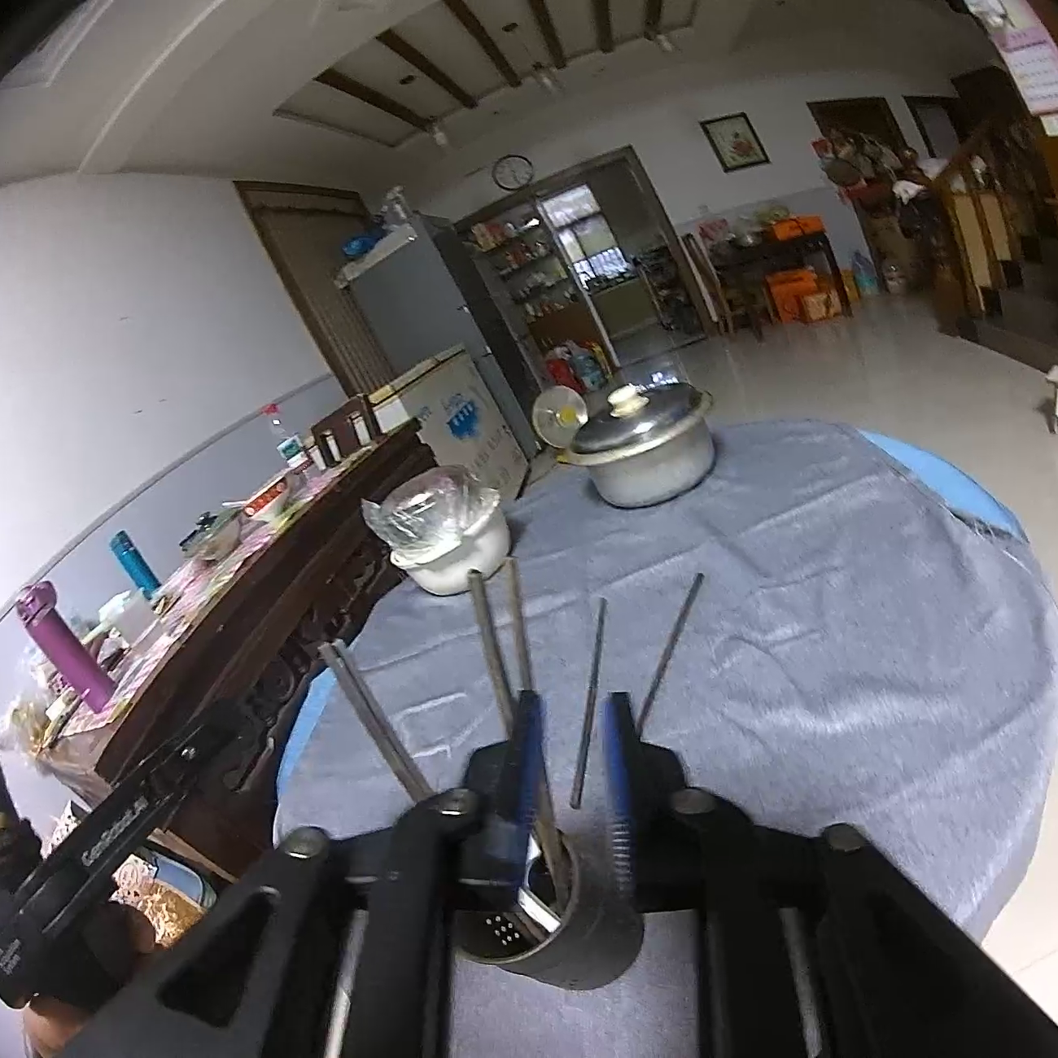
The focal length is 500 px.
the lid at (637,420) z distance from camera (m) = 0.61
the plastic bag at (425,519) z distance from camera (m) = 0.63
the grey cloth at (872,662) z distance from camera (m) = 0.31
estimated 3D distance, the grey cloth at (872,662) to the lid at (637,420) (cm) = 41
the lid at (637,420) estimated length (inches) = 8
